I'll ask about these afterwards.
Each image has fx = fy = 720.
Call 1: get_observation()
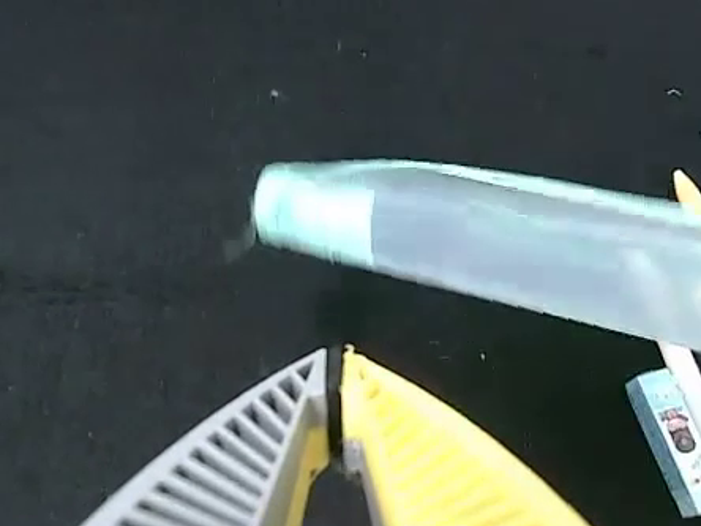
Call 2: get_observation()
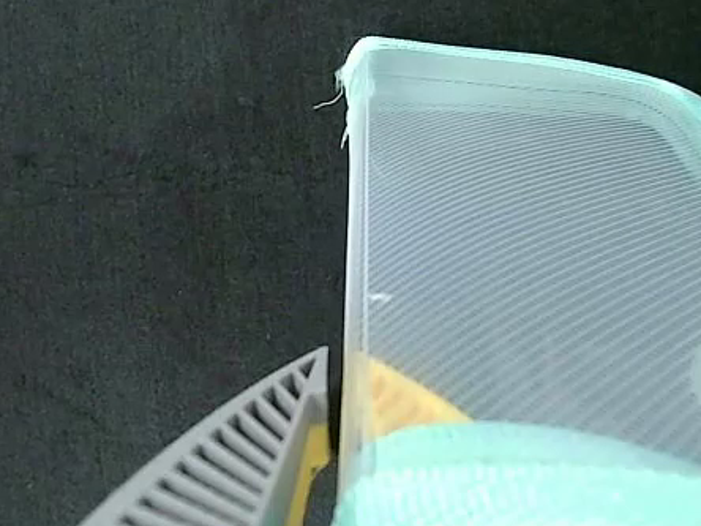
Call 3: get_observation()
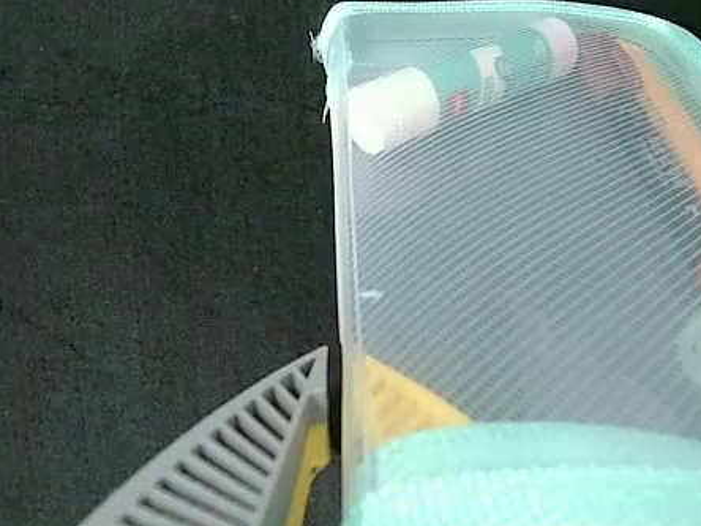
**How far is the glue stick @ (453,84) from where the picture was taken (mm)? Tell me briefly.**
248 millimeters or so.

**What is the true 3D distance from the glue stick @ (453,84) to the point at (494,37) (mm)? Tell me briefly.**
Straight line: 22 millimeters.

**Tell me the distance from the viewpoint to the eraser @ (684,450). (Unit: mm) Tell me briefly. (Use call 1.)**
289 millimeters, roughly.

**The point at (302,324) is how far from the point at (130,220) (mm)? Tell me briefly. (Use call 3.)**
Roughly 78 millimeters in a straight line.

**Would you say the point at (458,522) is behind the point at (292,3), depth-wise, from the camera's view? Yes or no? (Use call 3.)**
No.

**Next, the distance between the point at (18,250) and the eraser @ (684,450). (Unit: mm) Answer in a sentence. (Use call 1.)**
I'd say 294 millimeters.

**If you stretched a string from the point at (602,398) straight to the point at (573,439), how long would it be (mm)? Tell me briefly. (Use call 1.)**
Just about 23 millimeters.

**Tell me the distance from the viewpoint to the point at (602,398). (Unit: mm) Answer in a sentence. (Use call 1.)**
Its depth is about 311 millimeters.

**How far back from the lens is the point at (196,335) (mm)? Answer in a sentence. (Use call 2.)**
The camera is 291 millimeters from the point at (196,335).

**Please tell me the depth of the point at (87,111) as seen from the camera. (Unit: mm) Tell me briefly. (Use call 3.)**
Roughly 279 millimeters from the viewpoint.

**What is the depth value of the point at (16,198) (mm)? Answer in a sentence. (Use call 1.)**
It's roughly 331 millimeters from the lens.

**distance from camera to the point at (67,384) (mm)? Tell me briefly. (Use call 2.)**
Roughly 299 millimeters from the viewpoint.

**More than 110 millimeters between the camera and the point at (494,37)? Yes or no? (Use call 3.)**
Yes.

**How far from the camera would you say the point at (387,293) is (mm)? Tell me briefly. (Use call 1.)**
Approximately 324 millimeters.

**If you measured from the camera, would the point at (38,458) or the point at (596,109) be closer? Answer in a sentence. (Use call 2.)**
The nearer one is the point at (596,109).

